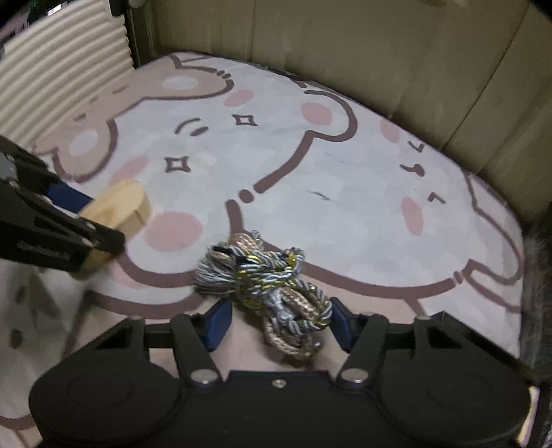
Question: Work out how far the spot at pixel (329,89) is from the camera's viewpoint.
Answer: ~0.337 meters

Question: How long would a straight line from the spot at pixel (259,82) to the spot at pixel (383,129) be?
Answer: ~0.189 meters

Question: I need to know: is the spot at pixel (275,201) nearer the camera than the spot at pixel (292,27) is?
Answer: Yes

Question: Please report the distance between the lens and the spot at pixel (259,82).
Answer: ~0.327 meters

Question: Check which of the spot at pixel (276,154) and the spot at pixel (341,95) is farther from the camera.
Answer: The spot at pixel (341,95)

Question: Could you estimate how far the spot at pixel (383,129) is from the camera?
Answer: ~0.307 meters

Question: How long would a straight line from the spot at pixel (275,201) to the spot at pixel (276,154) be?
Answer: ~0.062 meters

